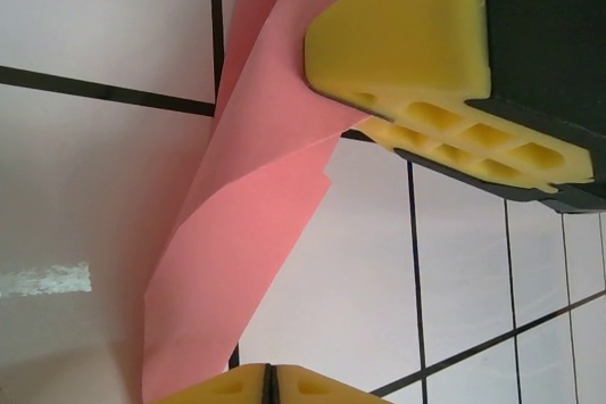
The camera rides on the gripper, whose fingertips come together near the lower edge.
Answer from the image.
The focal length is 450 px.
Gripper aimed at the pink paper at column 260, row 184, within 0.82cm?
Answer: no
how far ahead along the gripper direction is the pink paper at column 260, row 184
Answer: 0.062m
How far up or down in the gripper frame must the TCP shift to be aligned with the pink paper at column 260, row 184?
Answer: up by 0.020m
